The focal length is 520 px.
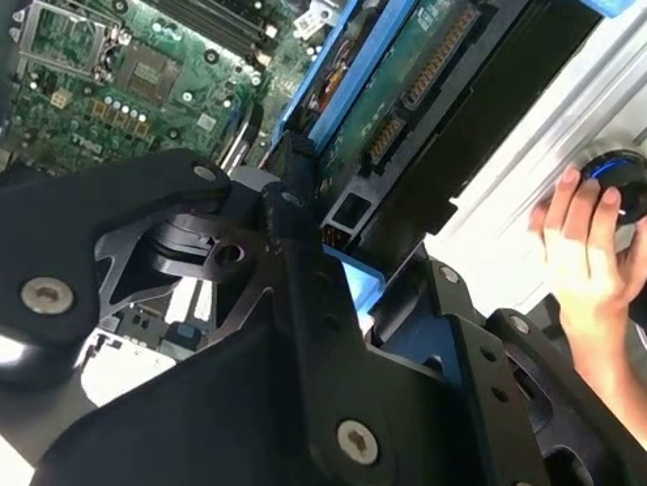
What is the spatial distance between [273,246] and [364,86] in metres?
0.057

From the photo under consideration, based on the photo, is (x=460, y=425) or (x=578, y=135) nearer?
(x=460, y=425)

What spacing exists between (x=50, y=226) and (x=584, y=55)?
448mm

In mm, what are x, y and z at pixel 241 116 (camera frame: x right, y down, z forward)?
(-65, -100, 404)

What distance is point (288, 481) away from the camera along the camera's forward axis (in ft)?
0.210

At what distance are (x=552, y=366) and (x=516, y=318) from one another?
16 mm

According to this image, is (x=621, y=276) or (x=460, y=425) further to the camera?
(x=621, y=276)

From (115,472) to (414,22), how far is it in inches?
4.14

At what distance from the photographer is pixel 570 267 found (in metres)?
0.463

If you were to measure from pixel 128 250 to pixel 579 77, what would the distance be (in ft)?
1.428

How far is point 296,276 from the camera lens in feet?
0.288

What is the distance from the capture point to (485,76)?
10.1 cm

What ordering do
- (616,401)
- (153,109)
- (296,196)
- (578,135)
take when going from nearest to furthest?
(296,196)
(153,109)
(578,135)
(616,401)

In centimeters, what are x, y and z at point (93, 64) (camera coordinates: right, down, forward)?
(-17.8, -13.8, 38.7)

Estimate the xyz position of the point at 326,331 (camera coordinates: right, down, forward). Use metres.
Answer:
(0.000, 0.013, 0.080)

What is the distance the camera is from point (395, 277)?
129 mm

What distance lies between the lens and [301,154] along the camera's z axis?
14.1cm

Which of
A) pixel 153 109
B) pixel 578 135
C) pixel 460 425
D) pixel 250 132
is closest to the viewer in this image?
pixel 460 425

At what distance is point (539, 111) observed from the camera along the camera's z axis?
17.46 inches

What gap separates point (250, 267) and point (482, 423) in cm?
5.3

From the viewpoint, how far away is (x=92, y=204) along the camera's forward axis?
84 mm

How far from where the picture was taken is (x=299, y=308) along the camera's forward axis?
81 millimetres

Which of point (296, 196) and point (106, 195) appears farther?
point (296, 196)
